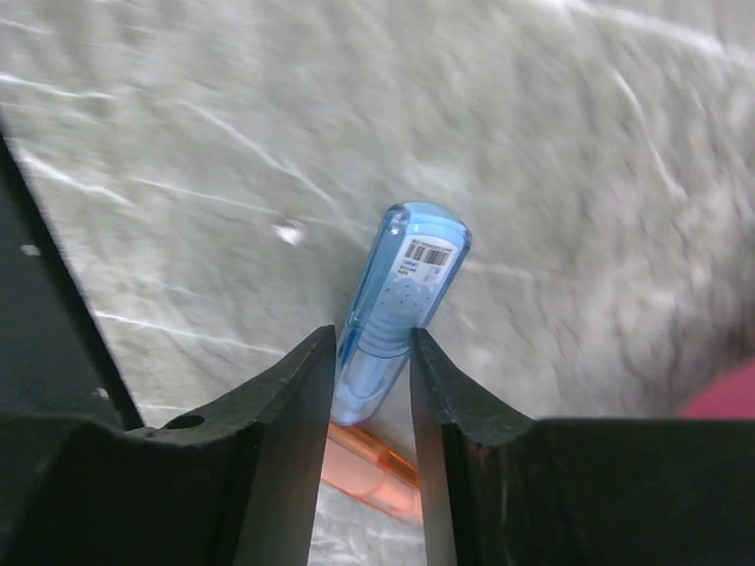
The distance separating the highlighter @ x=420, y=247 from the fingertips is four centimetres.
